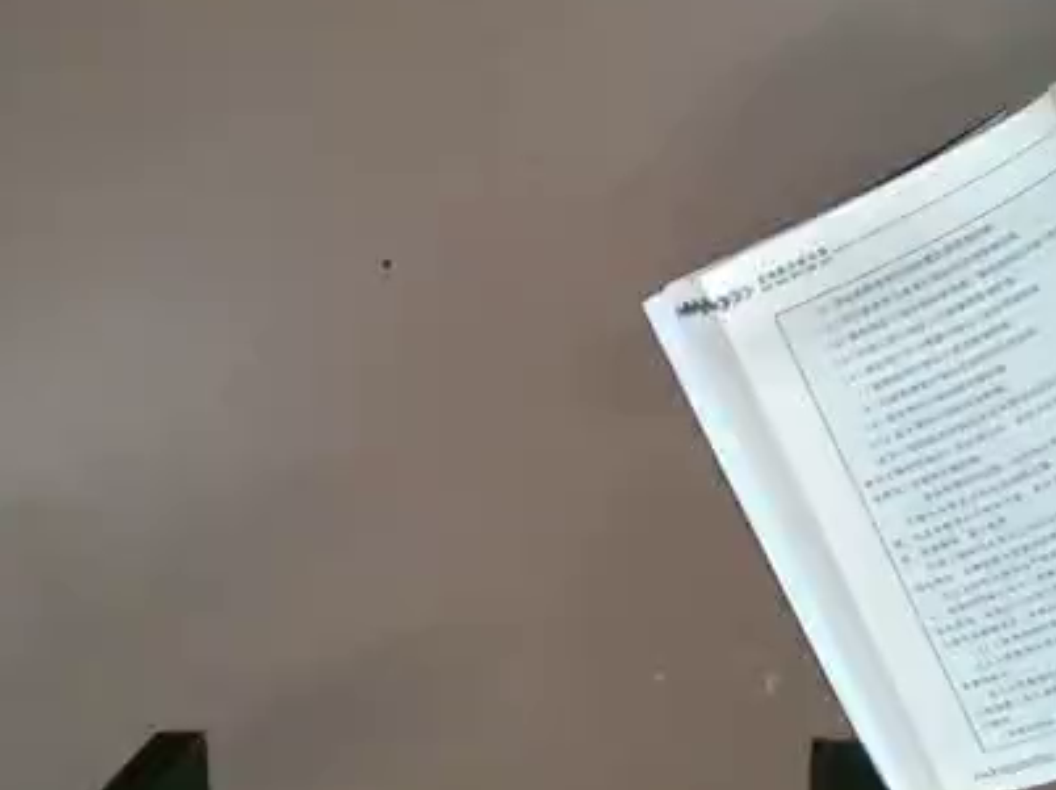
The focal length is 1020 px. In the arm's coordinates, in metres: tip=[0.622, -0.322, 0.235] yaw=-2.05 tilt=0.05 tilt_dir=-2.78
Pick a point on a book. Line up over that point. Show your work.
Book: pixel (1052, 408)
Spot straight below the gripper: (532, 452)
Gap right in the image ≈ 0.182 m
Gap up in the image ≈ 0.021 m
Image right, in the arm's axes = (cos(yaw), sin(yaw)) = (cos(-2.05), sin(-2.05)) = (-0.461, -0.887)
Image up, in the arm's axes = (-sin(yaw), cos(yaw)) = (0.887, -0.461)
Move = gap right × image right + gap up × image up = 0.182 × (-0.461, -0.887) + 0.021 × (0.887, -0.461) = (-0.065, -0.171) m
Target = tip + move = (0.622, -0.322) + (-0.065, -0.171) = (0.557, -0.493) m
Distance to move = √((-0.065)² + (-0.171)²) = 0.183 m
Lined up to begin with (within 0.02 m)? 0.183 ≥ 0.02, so no
